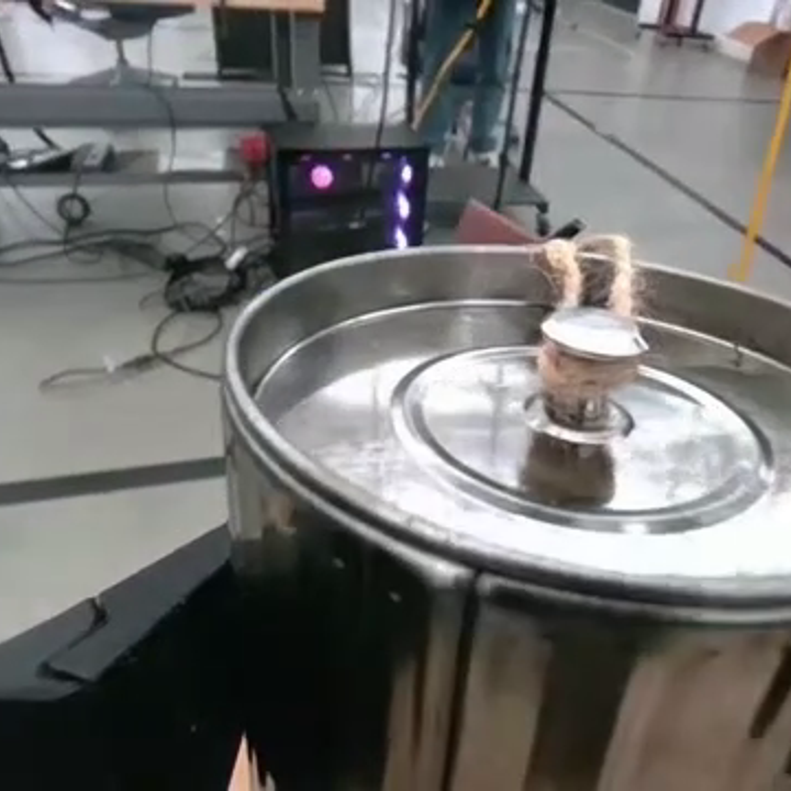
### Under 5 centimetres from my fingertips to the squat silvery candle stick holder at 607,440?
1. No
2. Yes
2

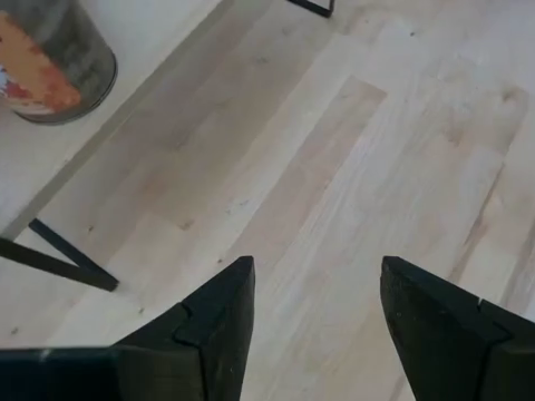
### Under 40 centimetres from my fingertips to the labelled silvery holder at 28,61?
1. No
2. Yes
2

